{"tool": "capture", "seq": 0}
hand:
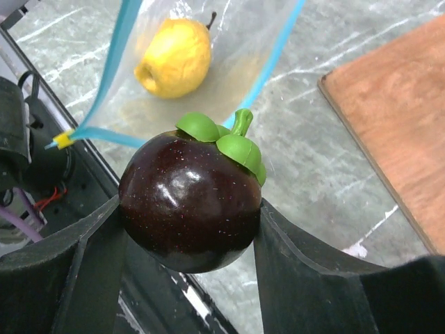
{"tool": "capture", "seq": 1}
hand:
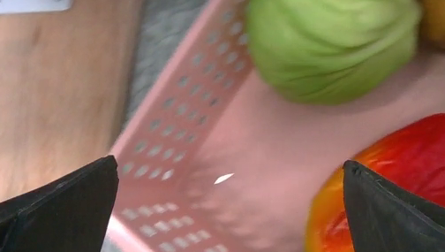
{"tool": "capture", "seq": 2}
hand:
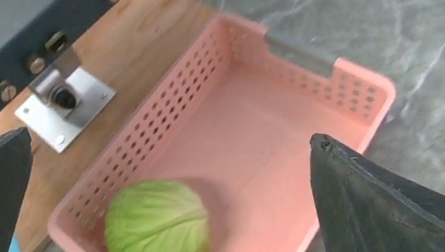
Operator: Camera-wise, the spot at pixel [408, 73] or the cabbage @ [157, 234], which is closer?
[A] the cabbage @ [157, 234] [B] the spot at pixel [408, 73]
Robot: [A]
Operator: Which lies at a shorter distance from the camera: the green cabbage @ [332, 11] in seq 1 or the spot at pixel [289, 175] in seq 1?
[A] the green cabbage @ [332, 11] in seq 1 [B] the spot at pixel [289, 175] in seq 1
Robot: [A]
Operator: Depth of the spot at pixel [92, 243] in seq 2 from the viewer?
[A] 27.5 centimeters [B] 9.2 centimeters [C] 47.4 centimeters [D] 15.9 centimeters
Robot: [C]
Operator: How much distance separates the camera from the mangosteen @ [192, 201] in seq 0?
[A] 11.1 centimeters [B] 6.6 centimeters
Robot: [A]
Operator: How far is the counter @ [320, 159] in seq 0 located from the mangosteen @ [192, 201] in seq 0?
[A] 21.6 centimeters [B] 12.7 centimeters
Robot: [A]
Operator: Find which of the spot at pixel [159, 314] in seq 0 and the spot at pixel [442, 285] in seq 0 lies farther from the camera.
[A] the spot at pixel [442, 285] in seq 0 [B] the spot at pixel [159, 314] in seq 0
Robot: [B]
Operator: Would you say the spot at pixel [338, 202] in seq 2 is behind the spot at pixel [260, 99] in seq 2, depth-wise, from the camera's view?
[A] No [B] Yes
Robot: [A]
